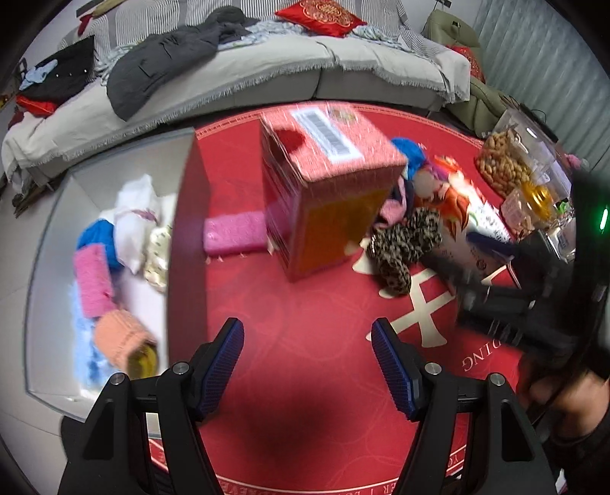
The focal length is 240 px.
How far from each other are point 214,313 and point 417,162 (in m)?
0.35

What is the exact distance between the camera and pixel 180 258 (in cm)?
16.0

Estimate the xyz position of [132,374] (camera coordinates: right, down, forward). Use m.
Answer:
(-0.151, 0.098, 0.142)

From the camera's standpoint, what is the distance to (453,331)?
0.24 meters

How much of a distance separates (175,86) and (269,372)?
1044 mm

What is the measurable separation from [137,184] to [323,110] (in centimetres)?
24.6

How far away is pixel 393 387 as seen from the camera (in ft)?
0.26

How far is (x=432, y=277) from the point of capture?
0.871 ft

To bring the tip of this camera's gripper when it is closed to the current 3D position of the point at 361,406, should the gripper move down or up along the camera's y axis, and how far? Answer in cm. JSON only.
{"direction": "down", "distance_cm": 10.8}

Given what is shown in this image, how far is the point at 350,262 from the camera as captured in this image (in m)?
0.26

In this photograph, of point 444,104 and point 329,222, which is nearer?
point 329,222

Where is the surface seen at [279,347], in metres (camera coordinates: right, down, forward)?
(-0.026, 0.084, 0.213)

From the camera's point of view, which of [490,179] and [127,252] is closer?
[127,252]

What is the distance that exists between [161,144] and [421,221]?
1.001ft

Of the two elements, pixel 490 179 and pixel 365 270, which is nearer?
pixel 365 270

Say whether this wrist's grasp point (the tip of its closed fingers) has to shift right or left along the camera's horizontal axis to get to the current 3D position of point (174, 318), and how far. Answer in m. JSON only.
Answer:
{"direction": "left", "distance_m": 0.086}

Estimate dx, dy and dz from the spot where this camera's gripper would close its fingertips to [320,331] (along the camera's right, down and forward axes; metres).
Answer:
(0.013, 0.036, 0.094)

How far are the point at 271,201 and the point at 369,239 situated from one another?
0.14 metres

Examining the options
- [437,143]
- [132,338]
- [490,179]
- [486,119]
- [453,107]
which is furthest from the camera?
[453,107]

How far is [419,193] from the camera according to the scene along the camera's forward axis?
0.25 metres

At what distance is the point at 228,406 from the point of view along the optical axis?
18.1 cm

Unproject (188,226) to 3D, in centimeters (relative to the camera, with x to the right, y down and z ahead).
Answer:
(-10.4, -2.9, 18.6)

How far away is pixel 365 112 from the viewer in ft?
1.41

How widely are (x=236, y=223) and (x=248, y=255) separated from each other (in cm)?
3.7

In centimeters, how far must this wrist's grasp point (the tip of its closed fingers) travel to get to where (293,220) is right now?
6.4

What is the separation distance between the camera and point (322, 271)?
25.3cm

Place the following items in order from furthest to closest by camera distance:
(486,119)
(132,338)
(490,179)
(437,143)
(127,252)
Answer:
(486,119) > (437,143) > (490,179) > (127,252) > (132,338)
